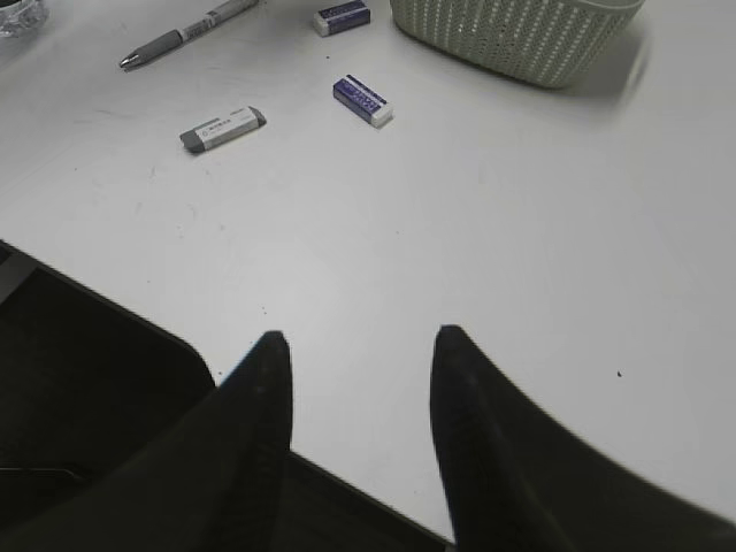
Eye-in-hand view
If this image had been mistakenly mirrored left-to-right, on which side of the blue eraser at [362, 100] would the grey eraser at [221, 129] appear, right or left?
Right.
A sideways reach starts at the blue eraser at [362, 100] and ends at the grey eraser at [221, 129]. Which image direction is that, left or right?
Left.
